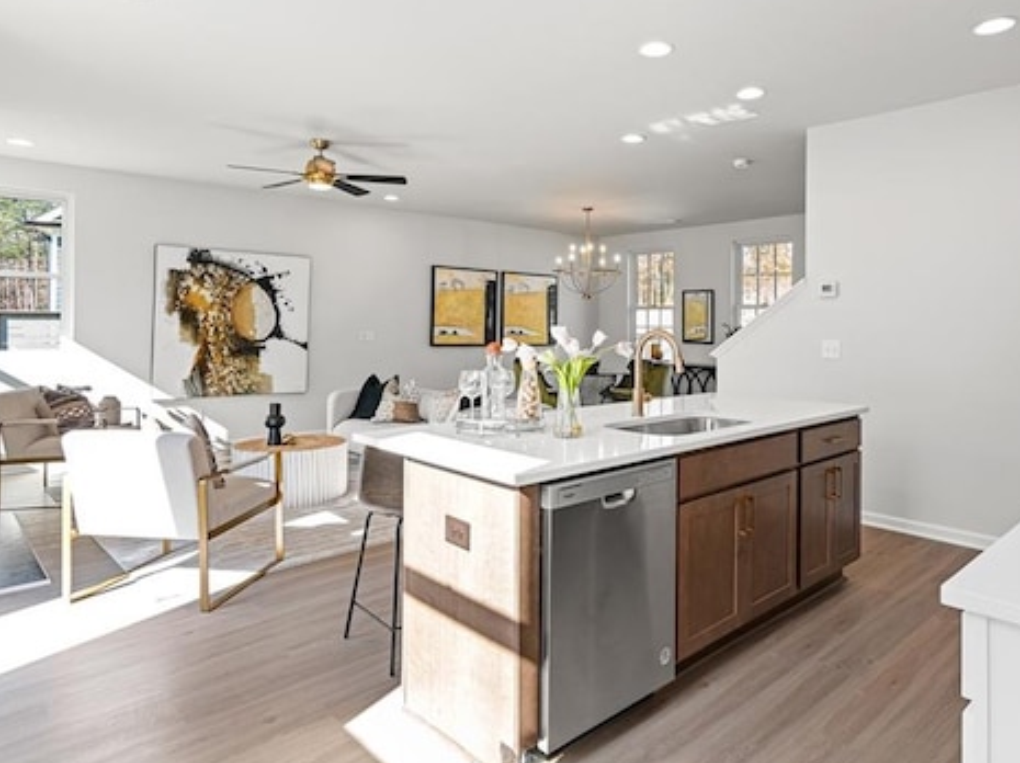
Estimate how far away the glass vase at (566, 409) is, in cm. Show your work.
Endpoints: (567, 387), (567, 438)
Actual size ≈ 18.4 cm
Apparent size = 438 - 387 = 51 px
Focal length ≈ 670 px
Distance = focal length · actual size / apparent size = 670 · 18.4 / 51 = 241.7 cm
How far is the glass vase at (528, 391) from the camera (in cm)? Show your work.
Endpoints: (532, 360), (529, 422)
Actual size ≈ 22.7 cm
Apparent size = √((532 - 529)² + (422 - 360)²) = 62 px
Distance = focal length · actual size / apparent size = 670 · 22.7 / 62 = 245.3 cm
